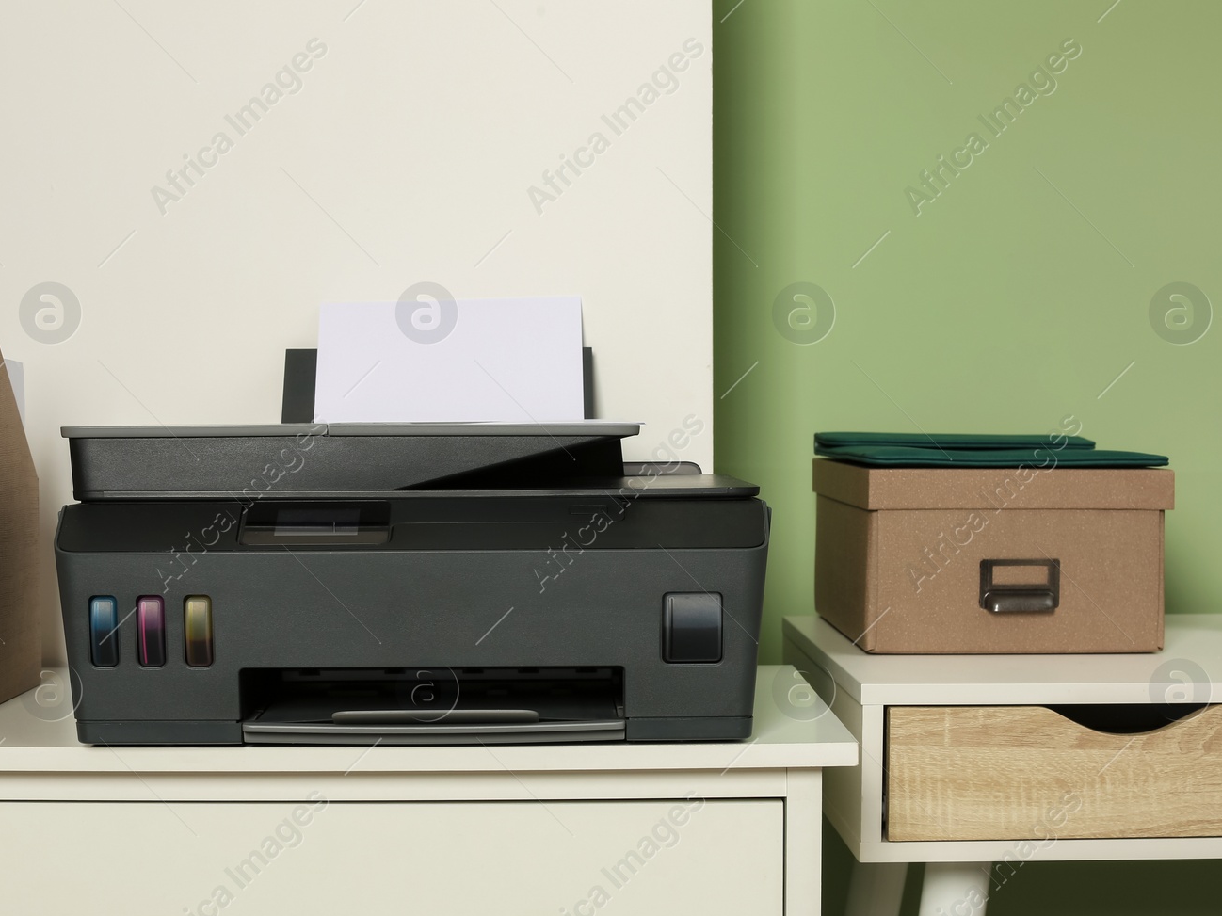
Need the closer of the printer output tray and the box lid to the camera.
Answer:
printer output tray
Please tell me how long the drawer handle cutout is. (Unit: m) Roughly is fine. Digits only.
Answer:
0.11
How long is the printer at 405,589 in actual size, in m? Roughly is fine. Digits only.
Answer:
0.42
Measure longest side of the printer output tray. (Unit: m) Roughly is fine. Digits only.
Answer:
0.23
